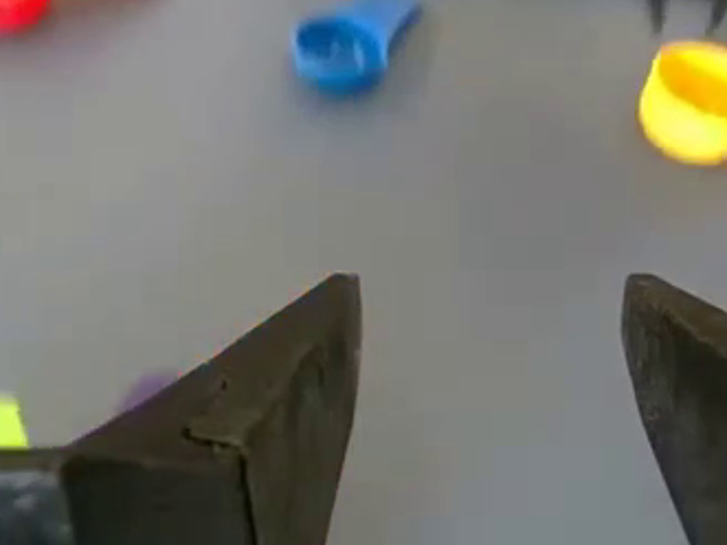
I want a half-size crop that excludes the yellow cup @ (714, 89). Which half do I discard, right or left?
Right.
Would you need to subtract from the yellow cup @ (714, 89)'s x-coordinate to reach the centre's x?
Yes.
Are both of these false from the camera's view: 'the blue cup @ (343, 45) is left of the gripper' and 'the gripper is right of the blue cup @ (343, 45)'?
No.
